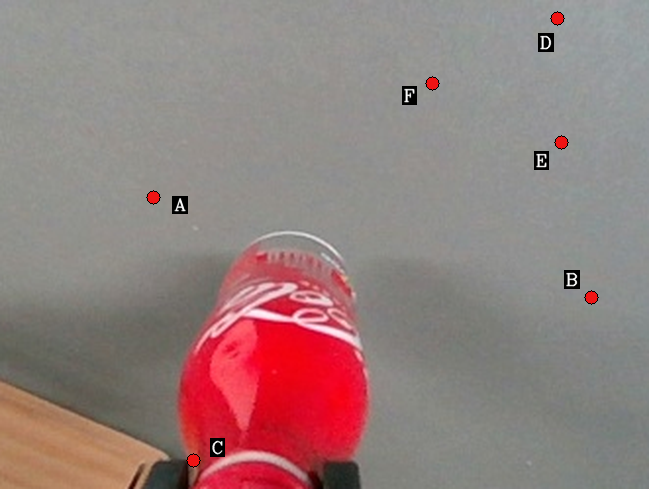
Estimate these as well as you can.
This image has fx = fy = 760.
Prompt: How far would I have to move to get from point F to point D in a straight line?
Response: approximately 6.9 centimeters

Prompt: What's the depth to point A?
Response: approximately 39.8 centimeters

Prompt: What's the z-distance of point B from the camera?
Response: approximately 41.3 centimeters

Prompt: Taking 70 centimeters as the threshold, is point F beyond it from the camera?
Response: no

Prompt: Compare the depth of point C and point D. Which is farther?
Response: point D

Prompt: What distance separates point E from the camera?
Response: approximately 39.5 centimeters

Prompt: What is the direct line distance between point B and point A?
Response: approximately 24.1 centimeters

